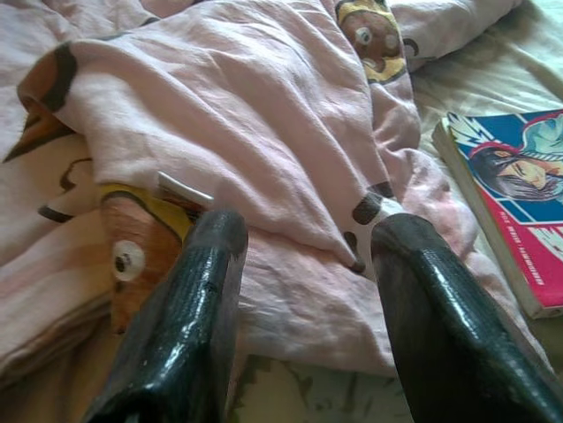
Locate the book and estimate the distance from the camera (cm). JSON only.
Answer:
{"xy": [520, 212], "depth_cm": 22.1}

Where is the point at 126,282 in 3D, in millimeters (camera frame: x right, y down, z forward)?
(-51, 23, 116)

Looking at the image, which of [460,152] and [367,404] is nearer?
[367,404]

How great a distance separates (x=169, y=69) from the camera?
6.46 inches

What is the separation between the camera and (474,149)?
0.251 meters

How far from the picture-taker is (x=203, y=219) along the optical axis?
105 mm

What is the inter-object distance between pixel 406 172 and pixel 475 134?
0.087 m

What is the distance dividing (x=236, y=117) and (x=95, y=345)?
0.114 metres

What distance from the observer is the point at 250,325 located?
0.418 feet

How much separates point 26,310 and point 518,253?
24.2 centimetres

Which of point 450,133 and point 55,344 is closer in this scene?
point 55,344

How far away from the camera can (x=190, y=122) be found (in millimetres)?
147

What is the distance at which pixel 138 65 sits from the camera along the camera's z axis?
0.155 m

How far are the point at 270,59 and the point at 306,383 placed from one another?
170 mm

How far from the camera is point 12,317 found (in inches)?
5.09

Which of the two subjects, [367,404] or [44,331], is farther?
[367,404]

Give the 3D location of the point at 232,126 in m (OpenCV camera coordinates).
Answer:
(-0.021, -0.036, 0.152)

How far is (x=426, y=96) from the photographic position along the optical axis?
0.317 meters
